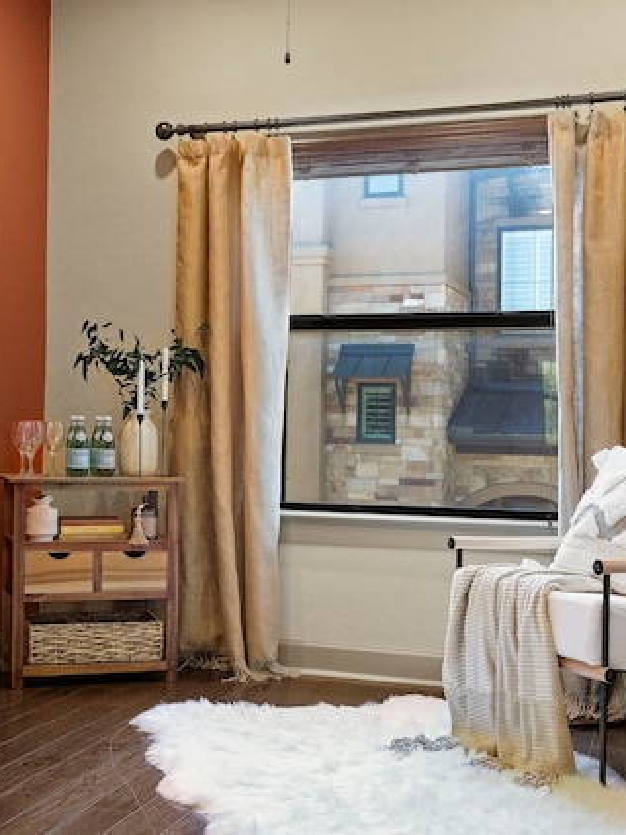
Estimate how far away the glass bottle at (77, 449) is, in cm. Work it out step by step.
Edge pixels: (77, 414), (76, 476)
Physical size ≈ 23.2 cm
Size in the image = √((77 − 76)² + (476 − 414)²) = 62 px
Focal length ≈ 1170 px
Distance = focal length × physical size / size in the image = 1170 × 23.2 / 62 = 437.8 cm
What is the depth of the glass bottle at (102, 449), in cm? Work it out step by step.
Edge pixels: (103, 415), (103, 475)
Physical size ≈ 22.9 cm
Size in the image = 475 − 415 = 60 px
Distance = focal length × physical size / size in the image = 1170 × 22.9 / 60 = 446.6 cm
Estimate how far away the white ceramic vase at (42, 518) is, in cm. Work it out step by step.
Edge pixels: (43, 494), (43, 541)
Physical size ≈ 17.0 cm
Size in the image = 541 − 494 = 47 px
Distance = focal length × physical size / size in the image = 1170 × 17.0 / 47 = 423.2 cm
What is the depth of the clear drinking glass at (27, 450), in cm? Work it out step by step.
Edge pixels: (28, 420), (28, 474)
Physical size ≈ 20.1 cm
Size in the image = 474 − 420 = 54 px
Distance = focal length × physical size / size in the image = 1170 × 20.1 / 54 = 435.5 cm
